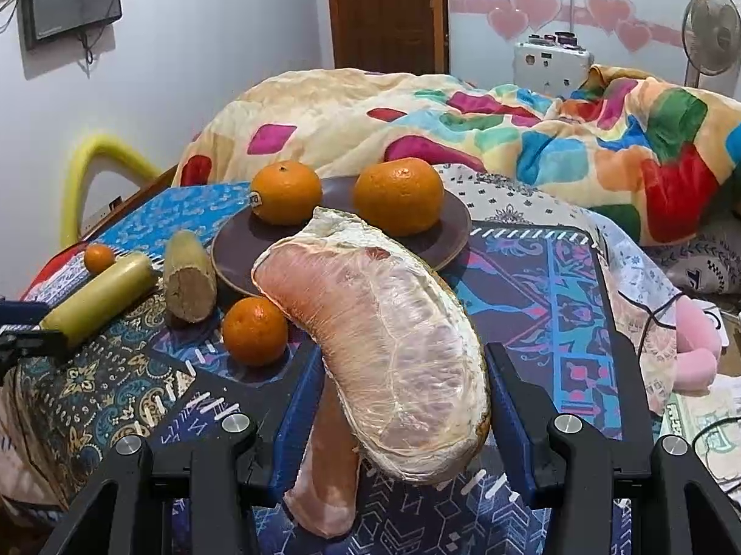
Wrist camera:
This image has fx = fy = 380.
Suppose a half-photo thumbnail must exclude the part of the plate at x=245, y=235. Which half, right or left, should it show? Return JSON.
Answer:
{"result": "right"}
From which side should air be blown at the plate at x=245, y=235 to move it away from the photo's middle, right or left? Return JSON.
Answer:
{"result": "right"}
